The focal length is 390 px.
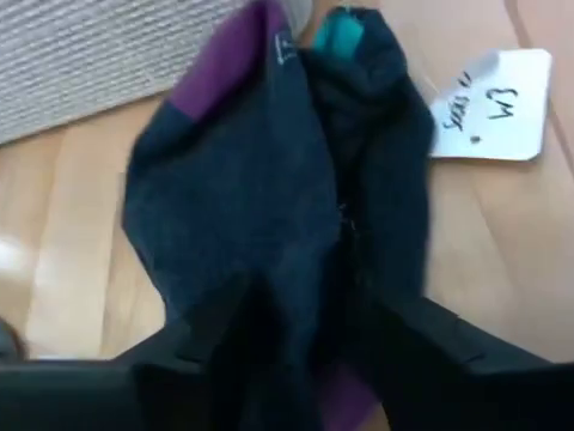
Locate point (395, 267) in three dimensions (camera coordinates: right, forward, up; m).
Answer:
(0.033, 0.120, -0.016)

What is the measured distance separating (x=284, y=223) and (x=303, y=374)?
0.040 metres

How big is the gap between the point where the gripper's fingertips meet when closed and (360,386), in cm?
3.1

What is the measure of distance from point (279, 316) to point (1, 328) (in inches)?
5.92

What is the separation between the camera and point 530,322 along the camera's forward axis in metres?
0.113

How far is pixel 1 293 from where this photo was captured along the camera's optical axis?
18.6 cm

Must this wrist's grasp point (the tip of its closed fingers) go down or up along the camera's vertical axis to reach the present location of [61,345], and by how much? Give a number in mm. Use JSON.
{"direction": "down", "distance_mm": 36}

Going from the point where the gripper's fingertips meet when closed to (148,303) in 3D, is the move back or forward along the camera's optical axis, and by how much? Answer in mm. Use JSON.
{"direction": "forward", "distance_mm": 47}

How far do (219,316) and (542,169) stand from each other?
0.114 meters

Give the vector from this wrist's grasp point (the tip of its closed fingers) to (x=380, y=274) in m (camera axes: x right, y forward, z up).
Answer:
(0.022, 0.007, 0.002)

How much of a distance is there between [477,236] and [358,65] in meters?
0.067

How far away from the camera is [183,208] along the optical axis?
0.425 feet

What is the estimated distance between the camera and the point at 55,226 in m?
0.190

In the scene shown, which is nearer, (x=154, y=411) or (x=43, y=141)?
(x=154, y=411)

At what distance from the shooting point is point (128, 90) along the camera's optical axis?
0.592 ft

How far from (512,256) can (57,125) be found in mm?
216

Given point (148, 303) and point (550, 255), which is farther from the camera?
point (148, 303)

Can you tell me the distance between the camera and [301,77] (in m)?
0.121

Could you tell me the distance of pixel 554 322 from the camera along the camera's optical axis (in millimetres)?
111

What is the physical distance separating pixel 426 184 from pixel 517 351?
0.077 metres

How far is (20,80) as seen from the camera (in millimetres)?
166

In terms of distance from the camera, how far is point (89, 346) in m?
0.158

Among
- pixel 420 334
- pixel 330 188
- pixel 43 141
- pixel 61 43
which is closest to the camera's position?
pixel 420 334

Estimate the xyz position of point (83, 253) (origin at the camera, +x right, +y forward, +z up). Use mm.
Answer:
(-96, 178, -18)

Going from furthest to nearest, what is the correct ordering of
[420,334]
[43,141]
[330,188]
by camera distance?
[43,141], [330,188], [420,334]

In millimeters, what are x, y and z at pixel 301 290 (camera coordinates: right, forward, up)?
(4, 101, -19)

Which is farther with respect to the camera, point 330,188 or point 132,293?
point 132,293
